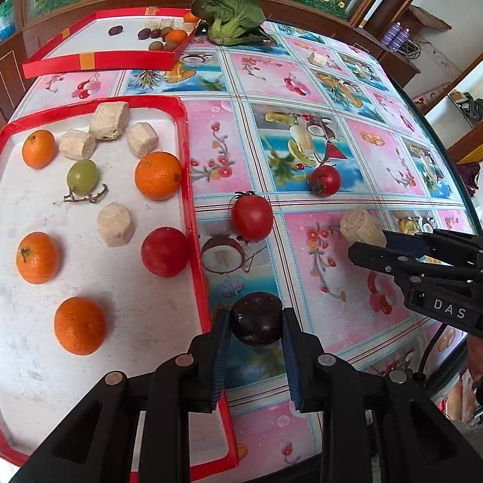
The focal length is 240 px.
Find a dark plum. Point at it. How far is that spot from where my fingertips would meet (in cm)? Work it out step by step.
Where the fingertips would meet: pixel (254, 315), depth ~ 13.1 cm
Dark plum: pixel (255, 318), depth ~ 11.0 cm
Forward = object depth - fingertip depth = 11.0 - 13.1 = -2.1 cm
Right of the fingertips ~ 0.1 cm
Down from the fingertips ~ -0.4 cm
Total distance = sqrt(forward**2 + right**2 + down**2) = sqrt((-2.1)**2 + 0.1**2 + (-0.4)**2) = 2.1 cm
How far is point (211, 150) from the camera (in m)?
0.206
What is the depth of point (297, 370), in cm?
7.5
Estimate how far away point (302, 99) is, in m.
0.275
